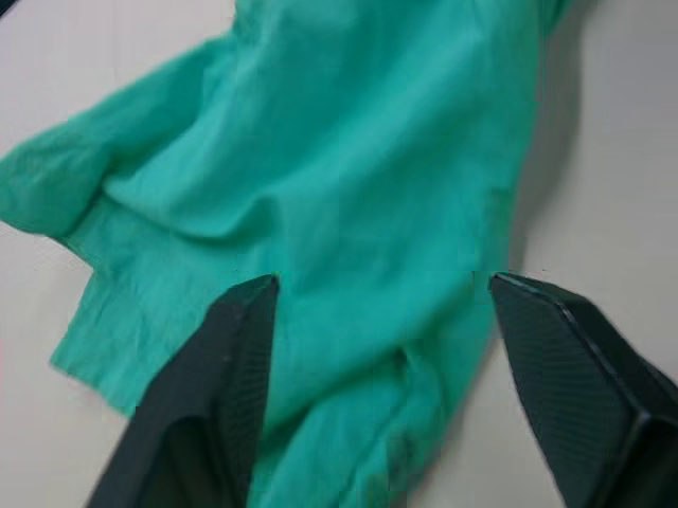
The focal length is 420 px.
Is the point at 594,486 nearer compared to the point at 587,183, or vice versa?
the point at 594,486

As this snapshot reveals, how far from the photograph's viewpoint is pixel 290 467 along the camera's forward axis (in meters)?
0.13

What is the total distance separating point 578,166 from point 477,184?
1.76 inches

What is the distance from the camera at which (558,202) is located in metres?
0.15

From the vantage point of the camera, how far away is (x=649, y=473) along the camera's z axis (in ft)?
0.18

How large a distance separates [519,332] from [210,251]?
157 millimetres

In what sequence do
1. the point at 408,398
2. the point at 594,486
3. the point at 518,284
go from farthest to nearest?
the point at 408,398 → the point at 518,284 → the point at 594,486

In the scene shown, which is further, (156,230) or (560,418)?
(156,230)

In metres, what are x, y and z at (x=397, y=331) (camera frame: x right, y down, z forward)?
(0.019, 0.025, 0.134)

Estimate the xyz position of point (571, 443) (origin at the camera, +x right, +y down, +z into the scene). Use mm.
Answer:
(38, 31, 67)

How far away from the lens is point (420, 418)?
0.13 m

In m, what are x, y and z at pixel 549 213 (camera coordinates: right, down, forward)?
(0.077, -0.015, 0.151)

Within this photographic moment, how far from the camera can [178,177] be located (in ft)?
0.66

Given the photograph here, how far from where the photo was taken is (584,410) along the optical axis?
64mm

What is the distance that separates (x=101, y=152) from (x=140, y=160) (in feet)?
0.07

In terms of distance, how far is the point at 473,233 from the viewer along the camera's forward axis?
14.0 centimetres

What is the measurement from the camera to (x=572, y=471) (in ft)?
0.22

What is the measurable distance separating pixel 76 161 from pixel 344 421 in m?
0.20

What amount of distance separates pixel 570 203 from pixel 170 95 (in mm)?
205

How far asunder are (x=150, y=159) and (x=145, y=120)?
0.02 m

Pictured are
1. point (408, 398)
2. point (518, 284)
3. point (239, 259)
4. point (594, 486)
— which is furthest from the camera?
point (239, 259)

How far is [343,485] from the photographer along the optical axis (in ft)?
0.43

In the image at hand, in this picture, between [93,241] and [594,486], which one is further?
[93,241]
